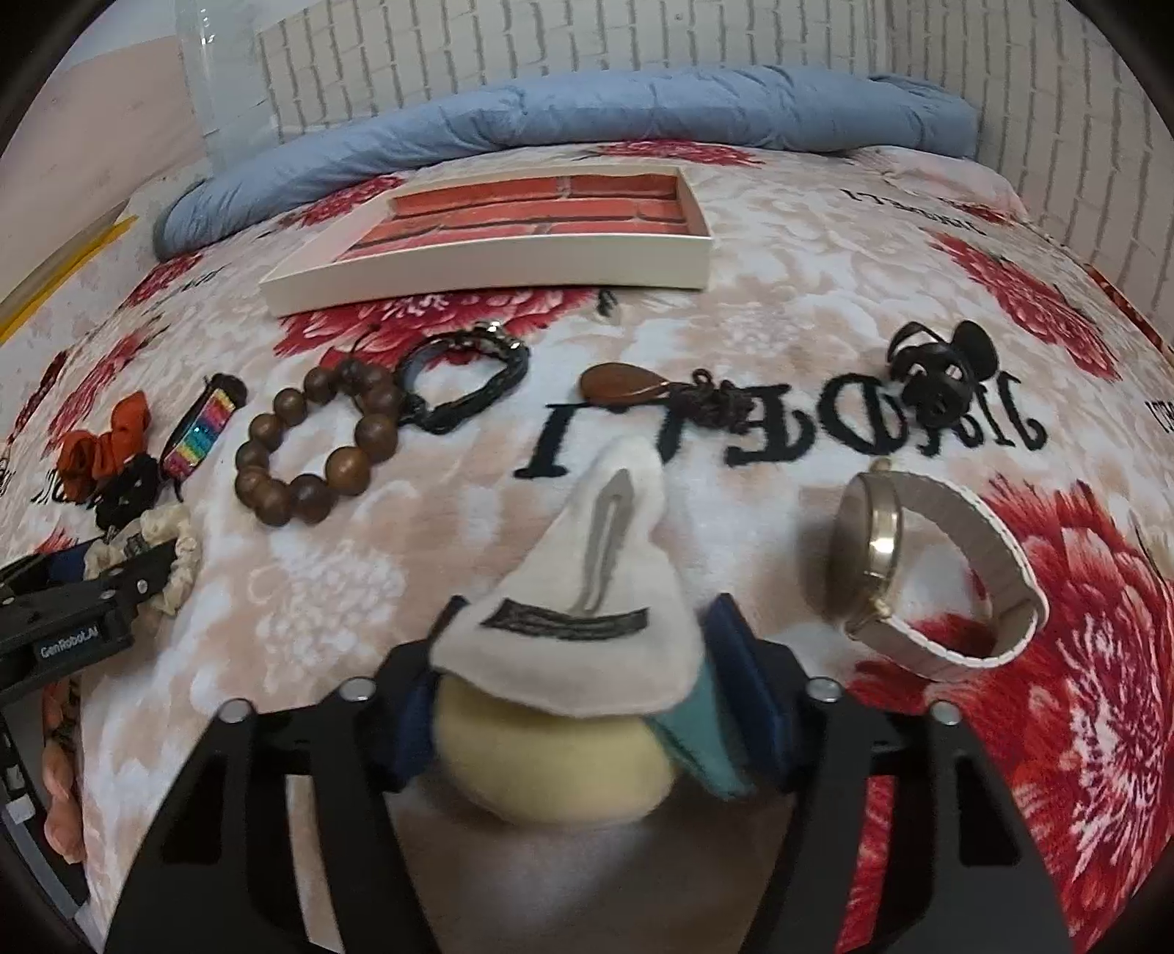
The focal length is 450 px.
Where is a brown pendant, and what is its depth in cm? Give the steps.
Location: (624, 382)
Endpoints: (578, 385), (671, 385)
Size in the image = 671 - 578 = 93 px
Real size: about 4.0 cm
Distance from the camera = focal length * real size / size in the image = 450 * 4.0 / 93 = 19.4 cm
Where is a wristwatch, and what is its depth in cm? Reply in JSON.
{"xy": [932, 573], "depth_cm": 11.6}
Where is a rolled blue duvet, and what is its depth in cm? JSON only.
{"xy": [587, 118], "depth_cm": 62.3}
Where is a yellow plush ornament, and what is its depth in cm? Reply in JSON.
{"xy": [557, 764], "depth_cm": 6.8}
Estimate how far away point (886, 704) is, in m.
0.093
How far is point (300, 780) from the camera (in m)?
0.086
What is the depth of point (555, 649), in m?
0.080
